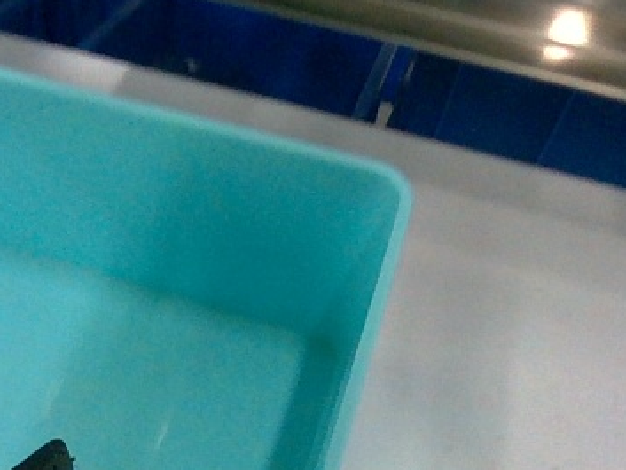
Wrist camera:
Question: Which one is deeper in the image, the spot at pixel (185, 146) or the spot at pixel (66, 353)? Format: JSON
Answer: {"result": "spot at pixel (66, 353)"}

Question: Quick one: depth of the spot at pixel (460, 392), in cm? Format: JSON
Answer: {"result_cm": 29.0}

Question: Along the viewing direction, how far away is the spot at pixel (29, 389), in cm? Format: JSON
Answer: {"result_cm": 27.9}

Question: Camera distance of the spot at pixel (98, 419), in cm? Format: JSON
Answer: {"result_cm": 27.3}

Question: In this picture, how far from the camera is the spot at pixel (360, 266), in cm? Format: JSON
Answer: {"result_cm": 25.9}

